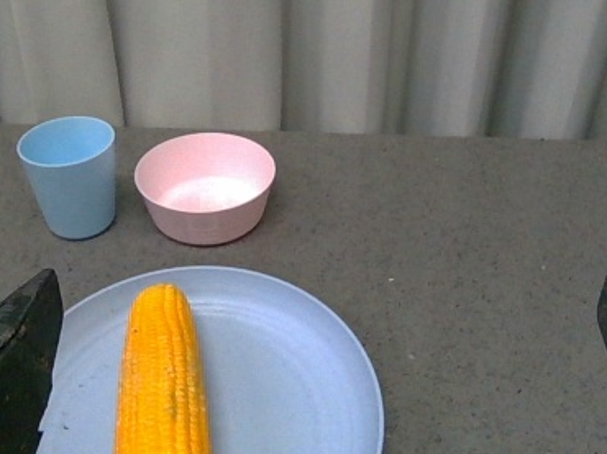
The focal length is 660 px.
(1) need to line the fingers up with the corn at [161, 446], which way, left or right?
Solution: Left, judging by the image.
(2) how far is the corn at [161, 446] off the gripper line vertically in the hand cam
Roughly is fine.
Solution: 231mm down in the wrist view.
